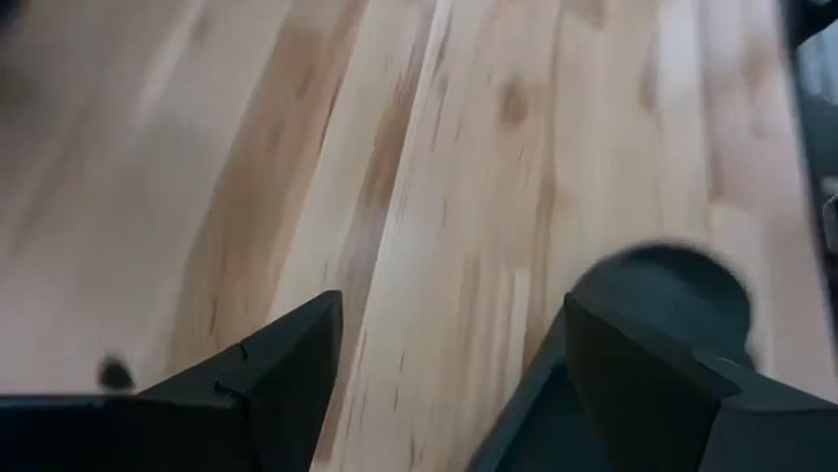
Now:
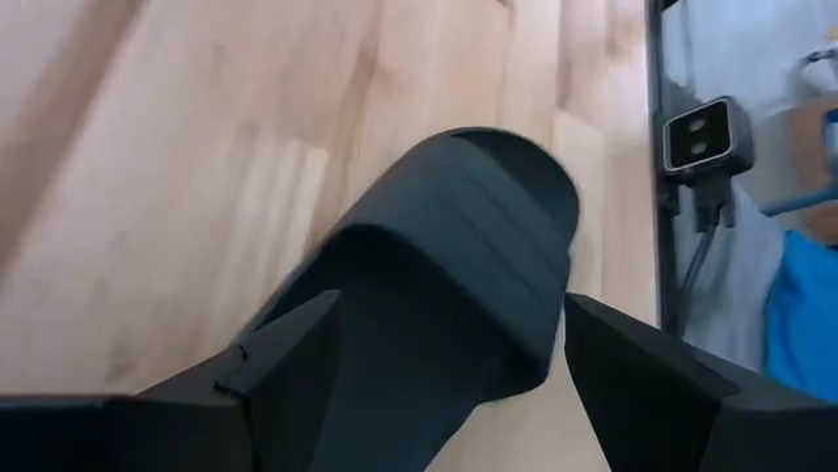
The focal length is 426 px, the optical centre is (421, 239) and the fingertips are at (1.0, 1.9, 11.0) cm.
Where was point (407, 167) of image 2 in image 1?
[591, 289]
